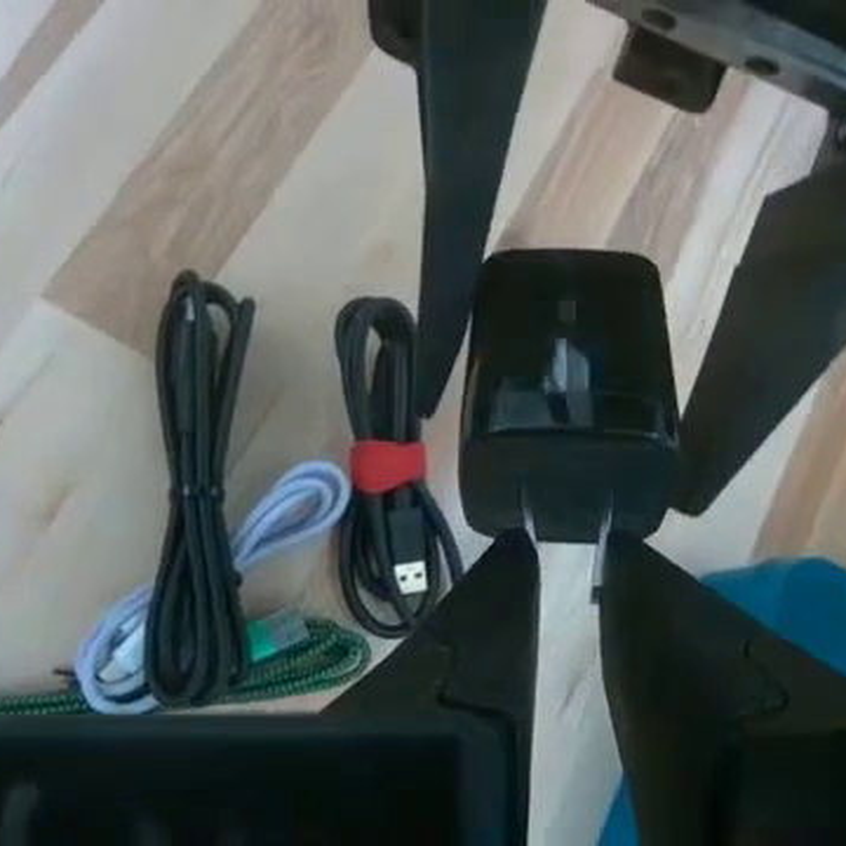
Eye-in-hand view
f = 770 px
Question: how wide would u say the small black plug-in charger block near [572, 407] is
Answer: 0.031 metres

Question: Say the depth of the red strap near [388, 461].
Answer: 0.282 metres

